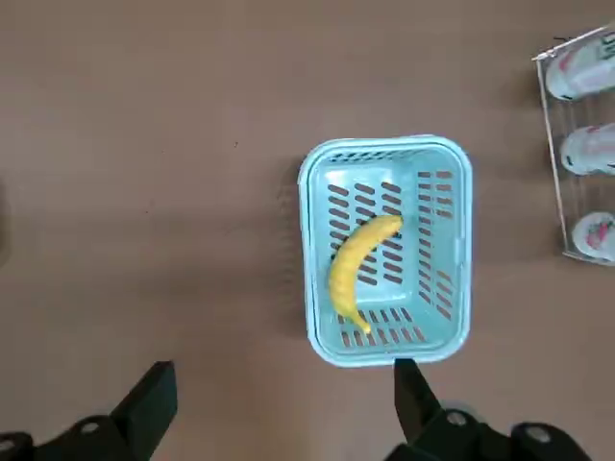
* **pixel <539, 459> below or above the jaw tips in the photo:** below
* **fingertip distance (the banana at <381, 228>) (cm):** 43.2
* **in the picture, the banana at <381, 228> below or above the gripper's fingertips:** above
